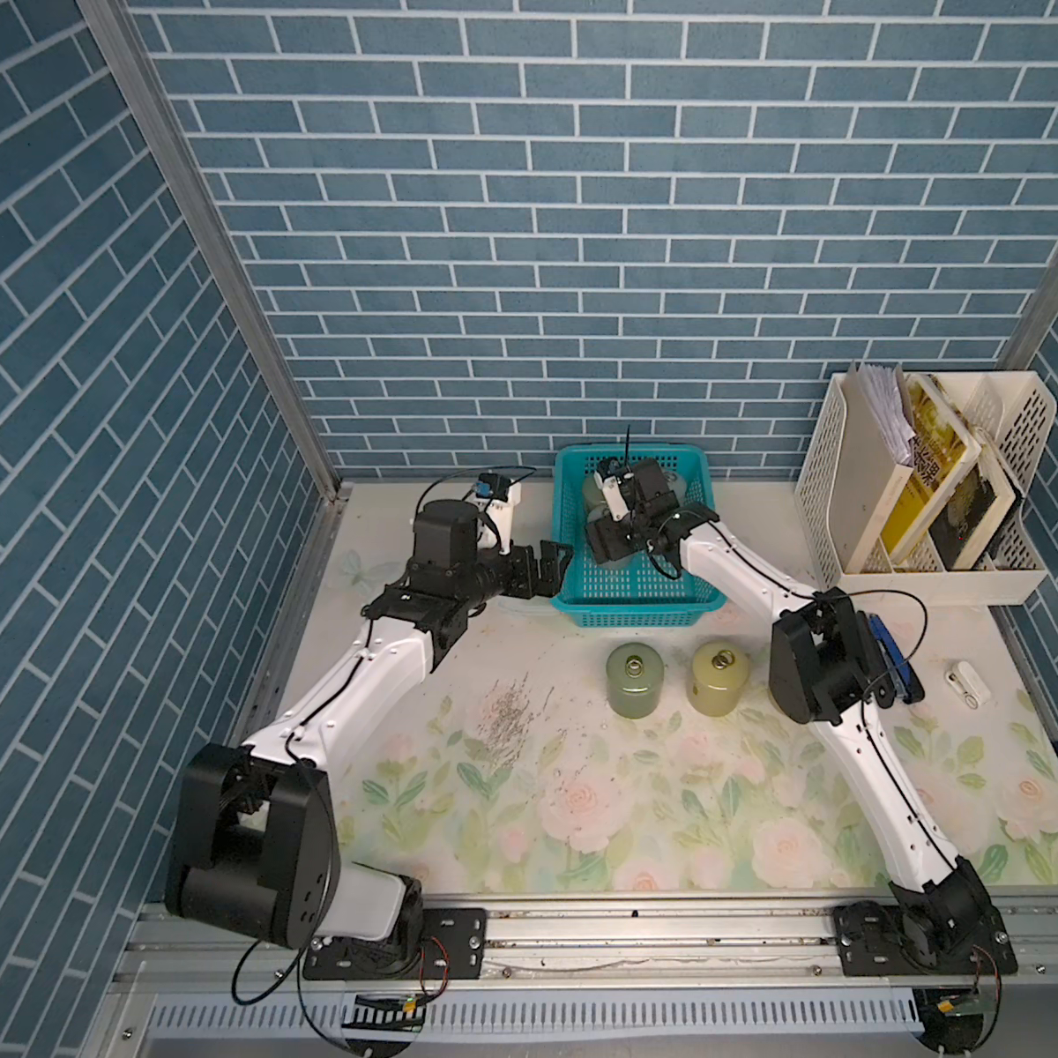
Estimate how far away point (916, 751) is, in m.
0.910
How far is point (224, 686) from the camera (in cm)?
94.7
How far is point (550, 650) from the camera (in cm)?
101.0
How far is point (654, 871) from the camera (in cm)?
81.0
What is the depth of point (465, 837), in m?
0.832
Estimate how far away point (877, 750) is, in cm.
68.0
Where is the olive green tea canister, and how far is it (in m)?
(716, 686), 0.887 m
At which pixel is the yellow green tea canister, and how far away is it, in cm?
(634, 668), 88.4 cm
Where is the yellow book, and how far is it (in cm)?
(944, 446), 94.5 cm
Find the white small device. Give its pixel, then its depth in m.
(964, 678), 0.944 m
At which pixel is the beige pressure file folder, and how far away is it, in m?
(868, 473), 0.834 m
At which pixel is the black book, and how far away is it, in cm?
(968, 520), 100.3 cm
